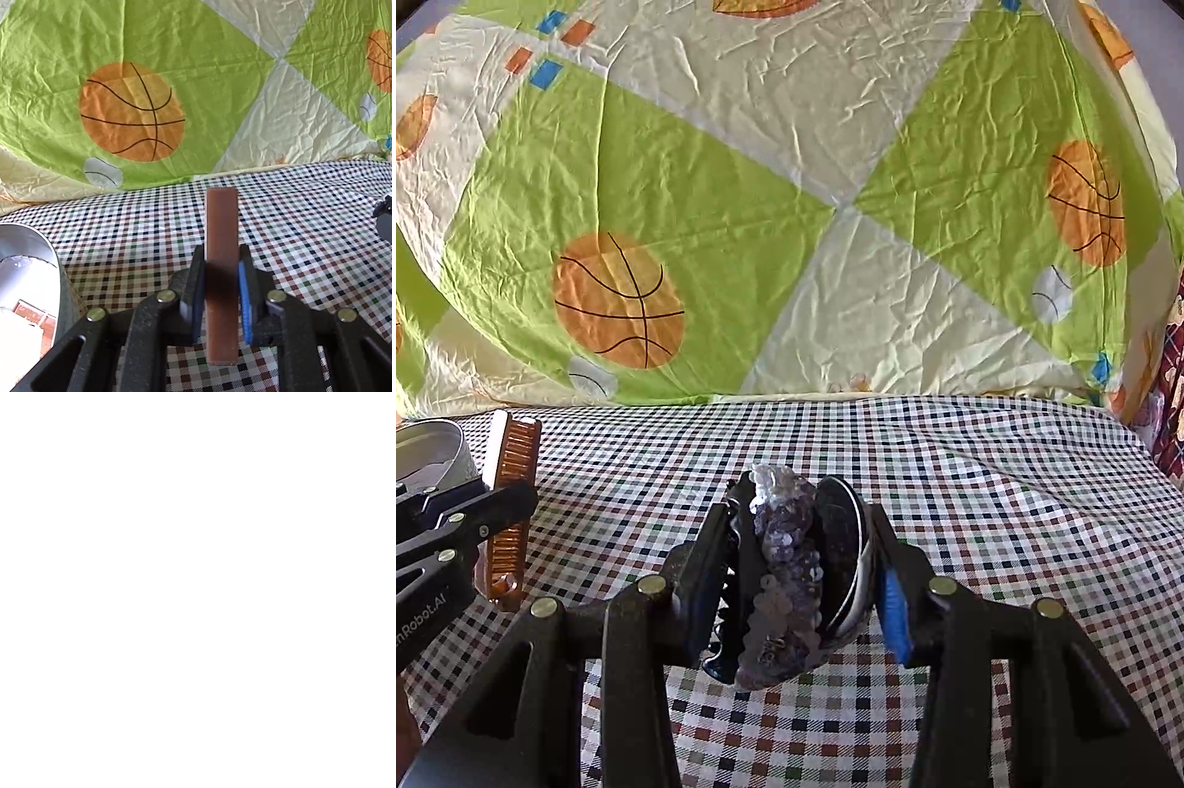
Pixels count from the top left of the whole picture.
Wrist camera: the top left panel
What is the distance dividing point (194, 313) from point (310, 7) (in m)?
0.469

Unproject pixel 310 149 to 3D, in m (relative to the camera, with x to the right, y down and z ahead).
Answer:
(0.225, -0.093, 0.409)

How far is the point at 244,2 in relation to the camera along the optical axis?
25.4cm

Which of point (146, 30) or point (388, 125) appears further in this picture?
point (388, 125)

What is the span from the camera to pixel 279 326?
63 mm

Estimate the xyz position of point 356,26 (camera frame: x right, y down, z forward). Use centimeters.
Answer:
(31.9, -35.6, 28.8)

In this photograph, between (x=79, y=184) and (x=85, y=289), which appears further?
(x=79, y=184)

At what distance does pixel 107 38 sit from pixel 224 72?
0.593 feet

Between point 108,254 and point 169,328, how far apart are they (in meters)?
0.207

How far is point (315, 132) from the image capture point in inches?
15.41

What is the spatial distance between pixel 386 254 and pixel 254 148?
280mm

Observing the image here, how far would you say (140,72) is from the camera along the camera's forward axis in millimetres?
282

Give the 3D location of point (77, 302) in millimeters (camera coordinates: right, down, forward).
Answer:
(-92, 80, 144)

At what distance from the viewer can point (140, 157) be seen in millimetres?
353

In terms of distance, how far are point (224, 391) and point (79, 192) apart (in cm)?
36.5

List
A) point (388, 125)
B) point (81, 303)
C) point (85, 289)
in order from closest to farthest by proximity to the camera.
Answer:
point (81, 303), point (85, 289), point (388, 125)

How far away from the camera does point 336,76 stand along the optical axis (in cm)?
34.0

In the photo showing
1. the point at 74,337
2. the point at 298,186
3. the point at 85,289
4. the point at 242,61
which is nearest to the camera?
the point at 74,337

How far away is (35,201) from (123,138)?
0.213 m

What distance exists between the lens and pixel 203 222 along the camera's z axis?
0.969 ft

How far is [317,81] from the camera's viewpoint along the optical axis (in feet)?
1.120

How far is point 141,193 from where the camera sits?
382 millimetres

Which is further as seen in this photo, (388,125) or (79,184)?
(388,125)
